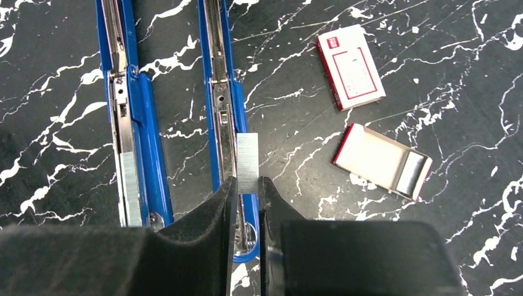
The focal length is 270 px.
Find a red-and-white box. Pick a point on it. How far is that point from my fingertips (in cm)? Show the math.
Where the fingertips would meet: pixel (247, 182), depth ~ 14.9 cm
Red-and-white box: pixel (354, 80), depth ~ 22.8 cm
Ahead = object depth - fingertip depth = 22.8 - 14.9 = 7.9 cm
Right of the fingertips ~ 8.7 cm
Down from the fingertips ~ -7.8 cm
Straight-line distance = sqrt(ahead**2 + right**2 + down**2) = sqrt(7.9**2 + 8.7**2 + (-7.8)**2) = 14.1 cm
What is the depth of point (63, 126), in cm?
23.6
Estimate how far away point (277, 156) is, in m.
0.232
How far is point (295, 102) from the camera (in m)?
0.237
